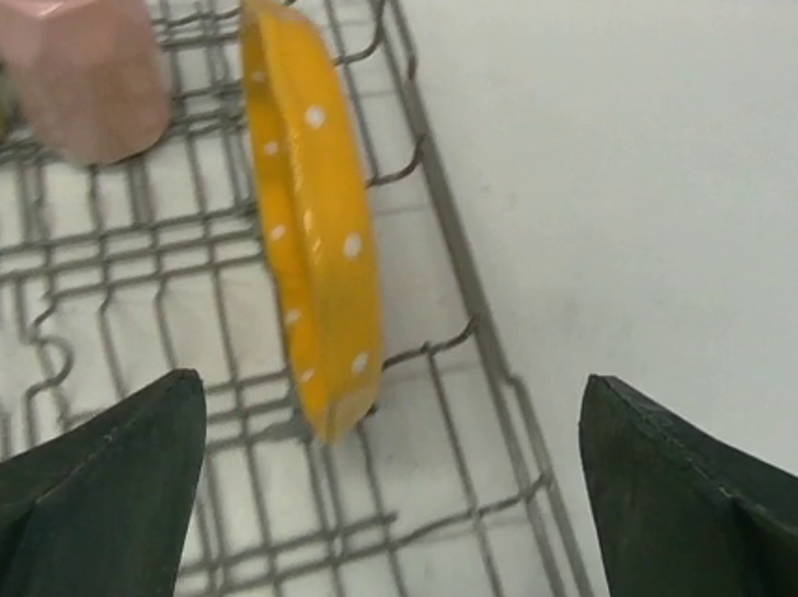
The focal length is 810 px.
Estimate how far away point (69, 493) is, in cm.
8.9
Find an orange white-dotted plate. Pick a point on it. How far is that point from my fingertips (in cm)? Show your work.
Where the fingertips would meet: at (390, 386), depth ≈ 14.9 cm
Orange white-dotted plate: at (317, 242), depth ≈ 27.3 cm
Ahead = object depth - fingertip depth = 27.3 - 14.9 = 12.4 cm
Right of the fingertips ≈ -2.7 cm
Down from the fingertips ≈ -3.3 cm
Straight-line distance = √(ahead² + right² + down²) = √(12.4² + (-2.7)² + (-3.3)²) = 13.1 cm
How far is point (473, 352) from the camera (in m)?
0.451
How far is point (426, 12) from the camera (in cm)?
54.5
